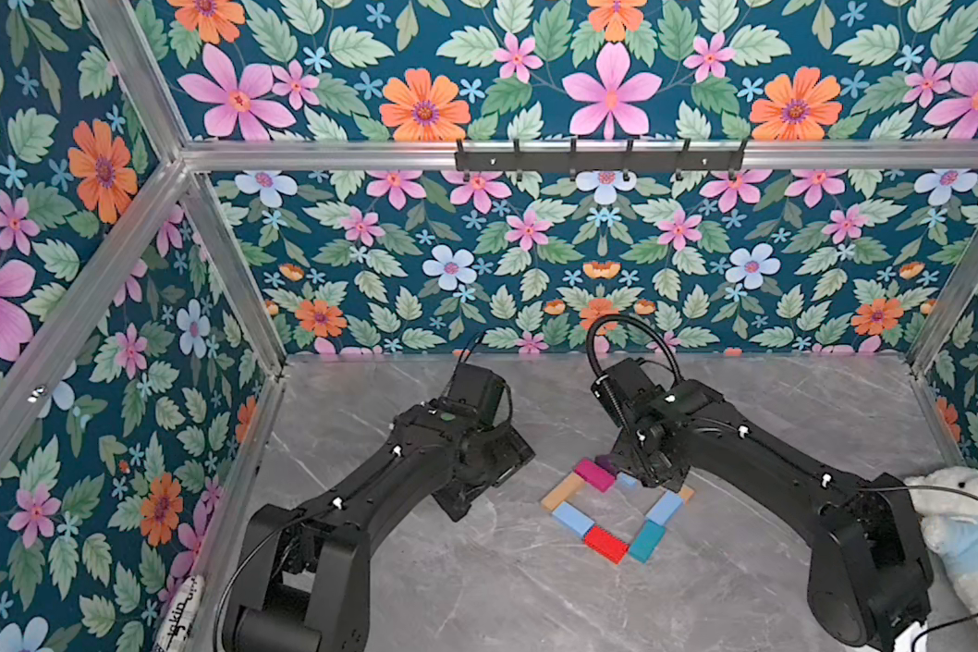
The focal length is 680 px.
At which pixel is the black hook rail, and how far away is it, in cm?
(629, 159), 93.4 cm
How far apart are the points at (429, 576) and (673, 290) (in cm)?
61.5
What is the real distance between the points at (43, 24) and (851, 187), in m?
1.033
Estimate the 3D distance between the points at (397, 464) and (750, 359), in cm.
81.2
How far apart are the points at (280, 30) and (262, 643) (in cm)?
73.4
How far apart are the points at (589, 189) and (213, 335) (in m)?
0.638
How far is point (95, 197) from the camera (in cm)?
81.6
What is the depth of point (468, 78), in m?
0.879
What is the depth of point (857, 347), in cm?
125.5
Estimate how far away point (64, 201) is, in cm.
76.7
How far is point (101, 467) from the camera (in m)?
0.838
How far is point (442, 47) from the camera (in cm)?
84.9
